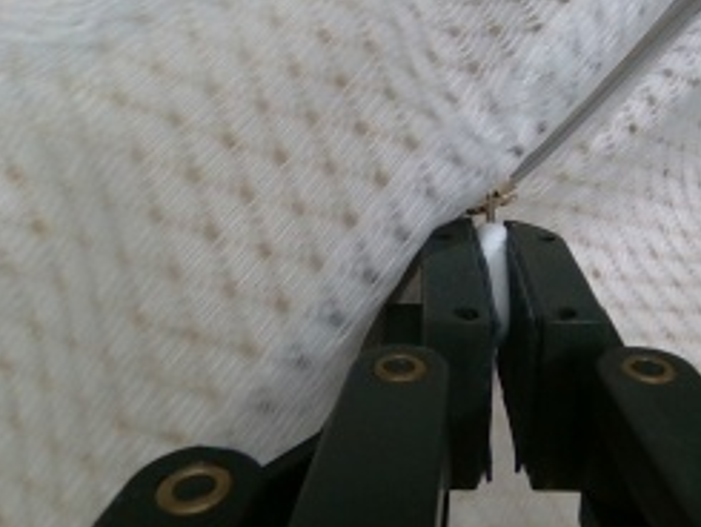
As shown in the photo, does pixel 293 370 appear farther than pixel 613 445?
Yes

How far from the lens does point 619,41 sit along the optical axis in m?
0.120

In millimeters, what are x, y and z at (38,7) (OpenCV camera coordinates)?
(-63, -52, 137)

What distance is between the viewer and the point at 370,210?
0.398 ft

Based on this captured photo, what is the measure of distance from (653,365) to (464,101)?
6.5cm

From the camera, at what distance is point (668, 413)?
61 mm

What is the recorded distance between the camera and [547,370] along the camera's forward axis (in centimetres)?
7.8

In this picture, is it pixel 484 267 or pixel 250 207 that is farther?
pixel 250 207

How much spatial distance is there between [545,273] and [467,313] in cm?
1.5

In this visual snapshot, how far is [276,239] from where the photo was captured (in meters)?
0.121

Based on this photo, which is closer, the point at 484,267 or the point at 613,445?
the point at 613,445

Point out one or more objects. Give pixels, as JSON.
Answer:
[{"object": "mesh bag", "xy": [167, 190]}]

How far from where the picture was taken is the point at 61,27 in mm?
132

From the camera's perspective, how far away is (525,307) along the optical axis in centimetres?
8.5

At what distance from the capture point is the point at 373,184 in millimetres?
122

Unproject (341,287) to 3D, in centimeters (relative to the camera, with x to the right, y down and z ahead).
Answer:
(-0.1, 0.4, 11.0)

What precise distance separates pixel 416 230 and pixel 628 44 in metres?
0.063

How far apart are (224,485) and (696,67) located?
5.34 inches
